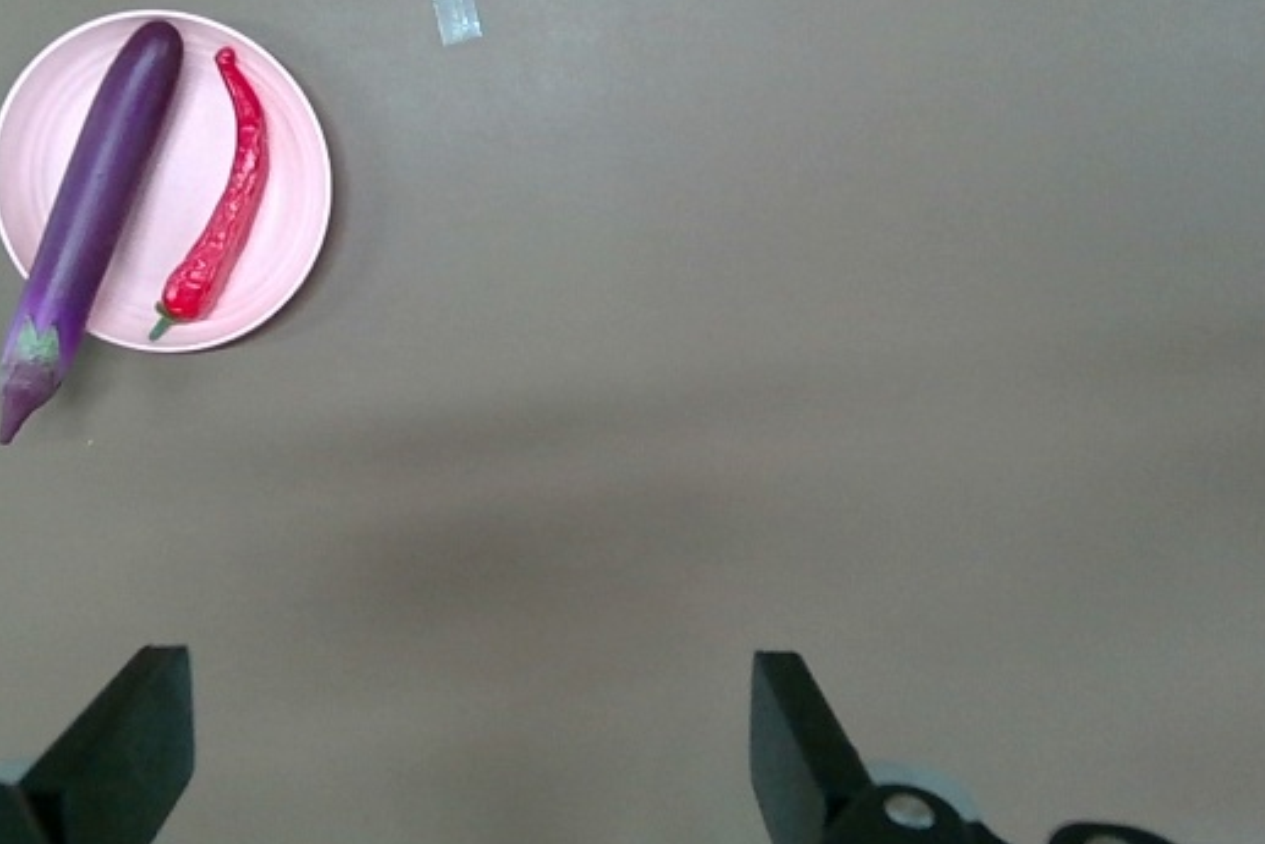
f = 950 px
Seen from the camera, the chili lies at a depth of 0.559m.
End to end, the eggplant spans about 0.257m.
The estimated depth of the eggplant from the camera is 0.527m.
